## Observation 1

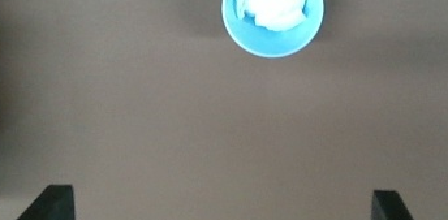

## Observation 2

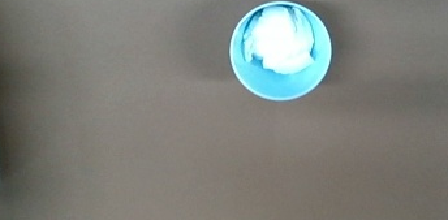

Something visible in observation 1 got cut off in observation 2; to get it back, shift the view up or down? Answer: down
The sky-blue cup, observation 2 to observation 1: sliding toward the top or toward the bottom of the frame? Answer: toward the top
